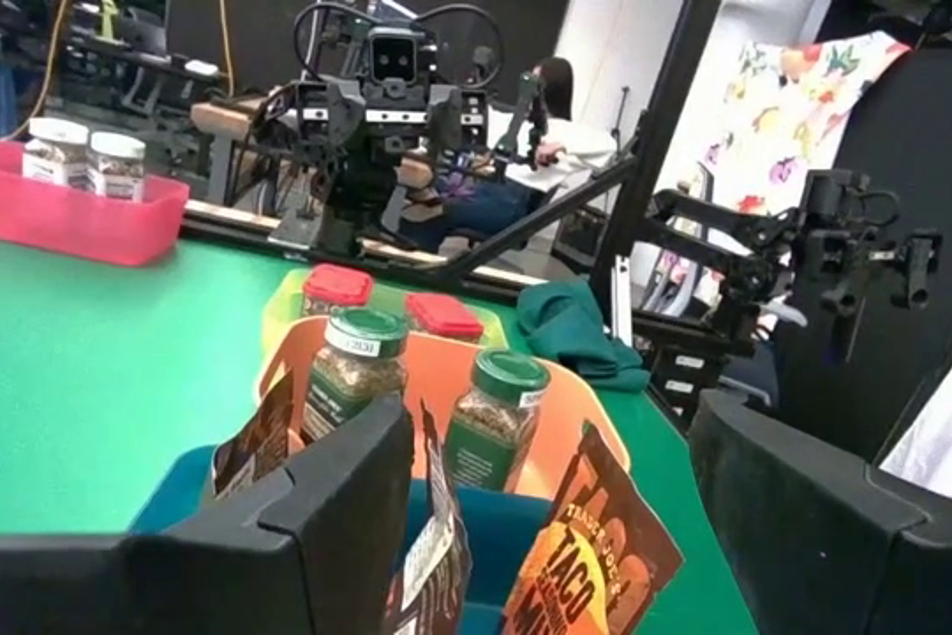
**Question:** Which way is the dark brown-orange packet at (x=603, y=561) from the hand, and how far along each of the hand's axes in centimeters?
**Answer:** Right by 2.9cm, down by 9.7cm, forward by 6.9cm.

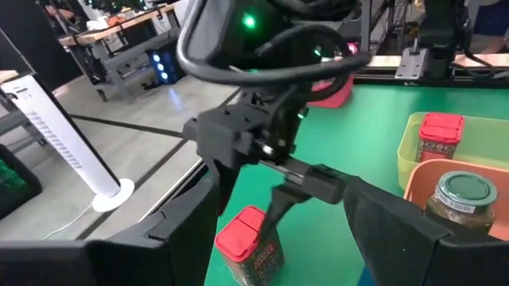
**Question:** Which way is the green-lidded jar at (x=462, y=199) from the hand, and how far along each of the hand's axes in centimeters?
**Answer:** Right by 18.1cm, down by 7.3cm, forward by 11.0cm.

